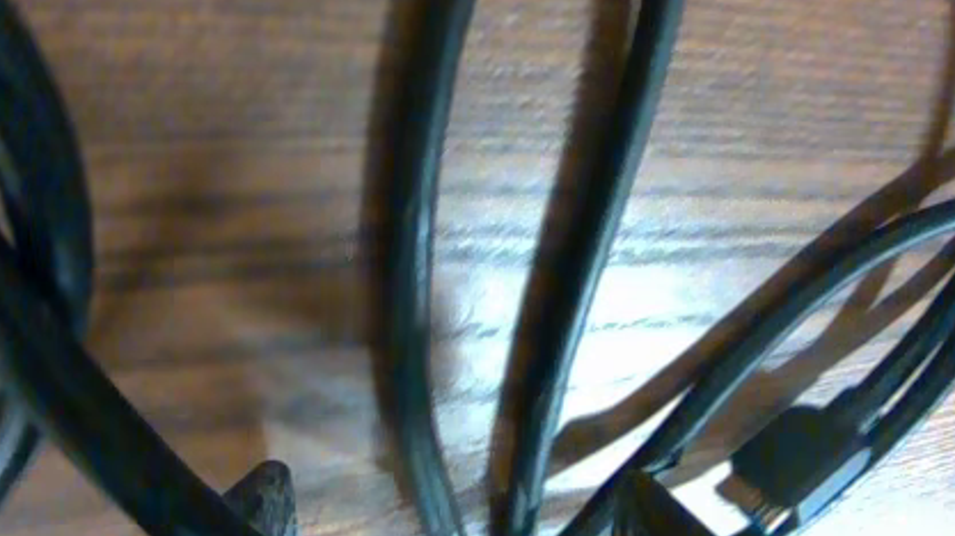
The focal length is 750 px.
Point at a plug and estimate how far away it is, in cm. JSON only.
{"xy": [800, 461], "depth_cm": 13.2}
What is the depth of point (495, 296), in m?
0.11
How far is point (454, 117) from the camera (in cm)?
9.5
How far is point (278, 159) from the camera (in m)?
0.09
